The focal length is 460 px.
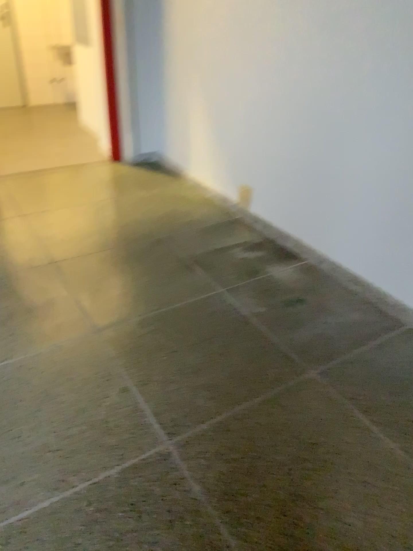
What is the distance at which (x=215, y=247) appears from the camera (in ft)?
9.21

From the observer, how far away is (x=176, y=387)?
1.80 metres

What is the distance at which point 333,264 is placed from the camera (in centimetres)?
253

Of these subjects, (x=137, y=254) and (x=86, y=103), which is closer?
(x=137, y=254)

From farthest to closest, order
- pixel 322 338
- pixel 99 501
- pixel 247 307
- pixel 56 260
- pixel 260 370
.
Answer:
pixel 56 260
pixel 247 307
pixel 322 338
pixel 260 370
pixel 99 501

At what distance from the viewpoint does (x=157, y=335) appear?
81.5 inches

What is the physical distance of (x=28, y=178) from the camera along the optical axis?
366 centimetres

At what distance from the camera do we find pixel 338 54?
217 cm

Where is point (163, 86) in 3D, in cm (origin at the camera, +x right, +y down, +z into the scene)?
(-34, -148, 367)

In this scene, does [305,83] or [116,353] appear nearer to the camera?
[116,353]

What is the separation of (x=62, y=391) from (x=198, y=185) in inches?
85.9

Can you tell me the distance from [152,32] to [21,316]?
2.48 m

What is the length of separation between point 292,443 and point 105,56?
10.8ft

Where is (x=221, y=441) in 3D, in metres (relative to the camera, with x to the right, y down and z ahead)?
(0.06, 0.60, 1.59)

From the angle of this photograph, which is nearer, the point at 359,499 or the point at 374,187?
the point at 359,499

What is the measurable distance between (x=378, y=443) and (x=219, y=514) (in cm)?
62

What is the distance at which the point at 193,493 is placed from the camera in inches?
56.1

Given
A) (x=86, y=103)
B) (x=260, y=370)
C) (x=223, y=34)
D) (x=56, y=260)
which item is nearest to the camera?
(x=260, y=370)

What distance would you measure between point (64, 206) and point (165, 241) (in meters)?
0.89

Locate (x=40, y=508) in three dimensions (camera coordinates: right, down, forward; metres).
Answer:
(-0.50, 0.72, 1.37)

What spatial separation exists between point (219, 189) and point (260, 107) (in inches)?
29.2

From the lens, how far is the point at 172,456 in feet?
5.04

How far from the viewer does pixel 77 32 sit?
397cm
